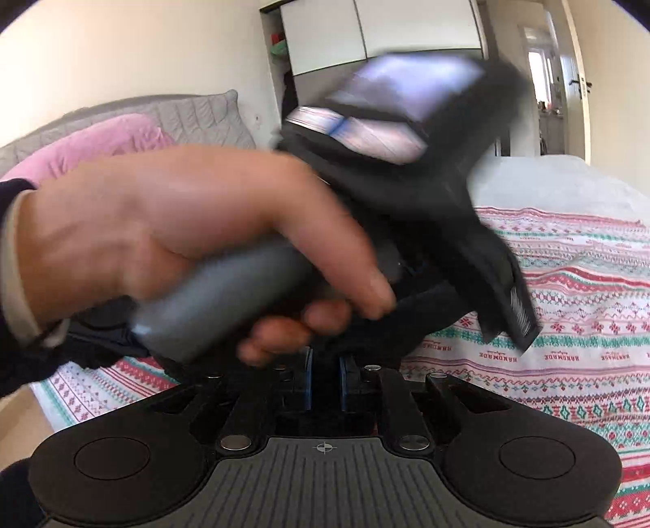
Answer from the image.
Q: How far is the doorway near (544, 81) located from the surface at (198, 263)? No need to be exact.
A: Just about 4.28m.
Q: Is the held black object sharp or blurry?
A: blurry
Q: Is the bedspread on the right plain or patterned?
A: patterned
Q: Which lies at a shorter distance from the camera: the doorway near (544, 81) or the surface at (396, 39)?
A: The surface at (396, 39).
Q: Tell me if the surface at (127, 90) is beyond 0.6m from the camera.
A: Yes.
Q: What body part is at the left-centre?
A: hand
